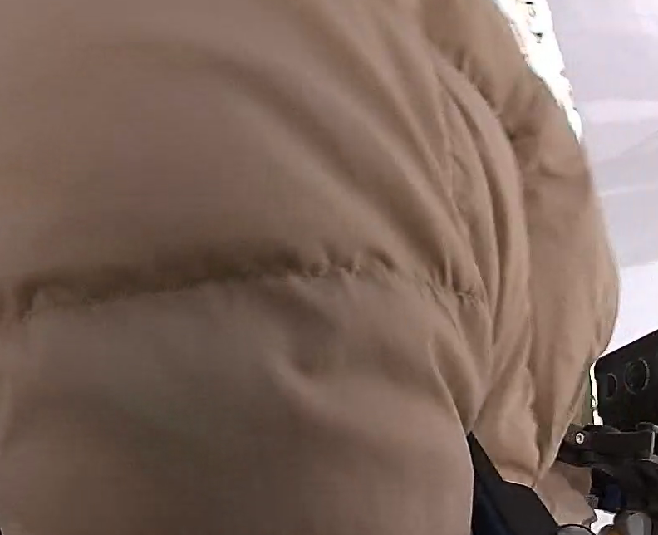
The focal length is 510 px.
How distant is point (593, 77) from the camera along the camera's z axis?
1237mm

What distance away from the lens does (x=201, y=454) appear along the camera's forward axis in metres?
0.058

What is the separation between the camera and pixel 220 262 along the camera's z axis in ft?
0.216

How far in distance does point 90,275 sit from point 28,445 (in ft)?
0.086

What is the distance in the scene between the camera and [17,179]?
0.067 metres

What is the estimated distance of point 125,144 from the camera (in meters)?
0.065

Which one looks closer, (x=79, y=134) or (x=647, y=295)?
(x=79, y=134)

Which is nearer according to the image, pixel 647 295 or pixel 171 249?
pixel 171 249

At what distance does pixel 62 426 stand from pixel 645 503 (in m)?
0.280

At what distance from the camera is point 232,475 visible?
0.058 m

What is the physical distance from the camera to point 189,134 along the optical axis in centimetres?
6.7

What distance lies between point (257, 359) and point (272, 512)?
0.065ft

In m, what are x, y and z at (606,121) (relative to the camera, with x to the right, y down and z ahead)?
(0.774, -0.408, 1.222)

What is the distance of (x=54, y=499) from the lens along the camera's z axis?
5.6 cm

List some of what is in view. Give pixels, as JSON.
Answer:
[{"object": "tan padded jacket", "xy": [208, 196]}]

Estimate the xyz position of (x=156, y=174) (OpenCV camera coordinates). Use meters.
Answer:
(-0.023, -0.013, 0.065)
